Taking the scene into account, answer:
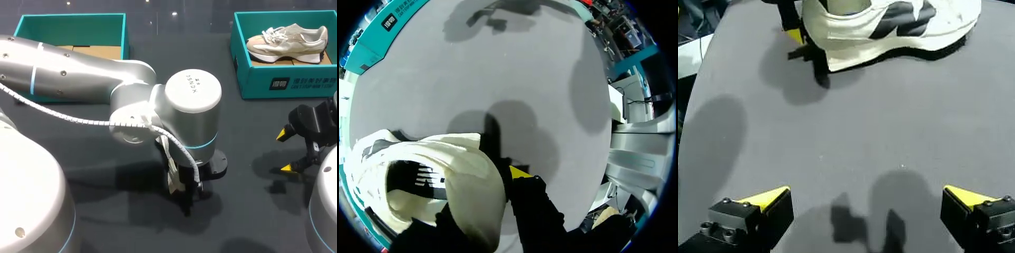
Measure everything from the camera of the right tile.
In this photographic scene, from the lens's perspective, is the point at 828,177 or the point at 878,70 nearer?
the point at 828,177

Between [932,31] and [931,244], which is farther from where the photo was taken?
[932,31]

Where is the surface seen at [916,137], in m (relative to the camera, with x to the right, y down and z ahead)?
(0.089, 0.014, 0.258)

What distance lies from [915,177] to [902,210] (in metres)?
0.043

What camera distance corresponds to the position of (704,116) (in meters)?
0.296

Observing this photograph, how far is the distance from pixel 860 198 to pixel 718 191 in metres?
0.198

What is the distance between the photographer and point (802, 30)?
271mm

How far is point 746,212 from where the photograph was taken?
0.227ft

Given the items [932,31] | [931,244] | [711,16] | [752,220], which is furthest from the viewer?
[711,16]

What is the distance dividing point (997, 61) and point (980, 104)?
0.373 feet

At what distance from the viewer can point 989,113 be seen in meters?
0.260

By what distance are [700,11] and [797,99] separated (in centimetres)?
121.8

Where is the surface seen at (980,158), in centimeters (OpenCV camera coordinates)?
(17.7, 4.5, 23.7)

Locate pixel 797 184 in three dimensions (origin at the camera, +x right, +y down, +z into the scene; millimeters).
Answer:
(-61, 71, 246)

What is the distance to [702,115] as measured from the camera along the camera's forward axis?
297 millimetres

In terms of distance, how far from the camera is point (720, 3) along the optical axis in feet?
3.378

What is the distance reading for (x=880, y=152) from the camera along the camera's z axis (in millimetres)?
255

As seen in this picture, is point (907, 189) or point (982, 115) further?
point (982, 115)

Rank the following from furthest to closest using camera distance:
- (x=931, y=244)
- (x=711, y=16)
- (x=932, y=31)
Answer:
(x=711, y=16), (x=932, y=31), (x=931, y=244)

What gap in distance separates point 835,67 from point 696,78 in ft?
0.938

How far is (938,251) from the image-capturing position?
0.654 feet

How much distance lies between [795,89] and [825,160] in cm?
11.5

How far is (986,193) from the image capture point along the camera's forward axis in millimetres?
218
